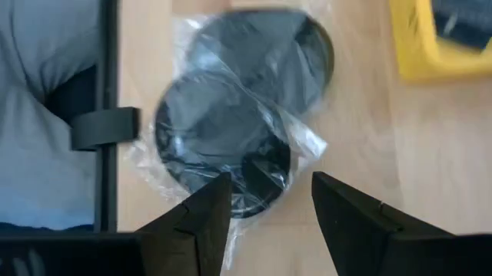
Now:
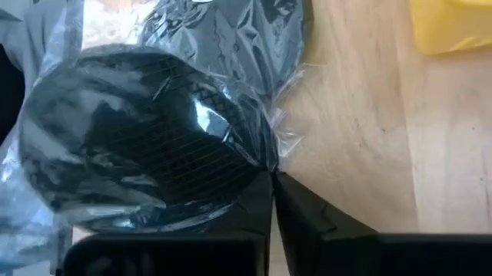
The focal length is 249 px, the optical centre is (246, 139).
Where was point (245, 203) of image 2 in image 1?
on the gripper
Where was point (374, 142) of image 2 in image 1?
[372, 137]
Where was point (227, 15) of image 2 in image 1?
[265, 39]
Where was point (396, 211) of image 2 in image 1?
[386, 181]
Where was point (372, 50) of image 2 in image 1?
[370, 73]
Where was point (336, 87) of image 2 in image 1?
[346, 98]
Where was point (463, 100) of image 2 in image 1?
[426, 110]
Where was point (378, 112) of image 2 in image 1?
[375, 116]
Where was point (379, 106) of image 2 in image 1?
[375, 112]
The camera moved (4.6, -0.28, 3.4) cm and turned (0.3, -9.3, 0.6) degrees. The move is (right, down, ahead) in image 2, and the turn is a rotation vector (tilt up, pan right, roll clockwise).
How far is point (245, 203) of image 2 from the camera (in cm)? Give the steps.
Same point in image 1: it moves with the camera, so can't triangulate
Depth ≈ 7.4 cm
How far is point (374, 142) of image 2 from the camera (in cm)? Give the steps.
Same point in image 1: (372, 137)
Lens distortion: small
Corrected for the turn = (372, 137) rotated by (-0.3, 9.3, -0.6) degrees = (428, 136)
Disparity in x = 428 - 374 = 54 px
Pixels from centre = 428 - 246 = 182 px
Depth = (focal length · move right - pixels from centre · move ahead) / disparity = (249 · 4.6 - 182 · 3.4) / 54 = (1145.4 - 618.8) / 54 = 526.6 / 54 = 9.8 cm
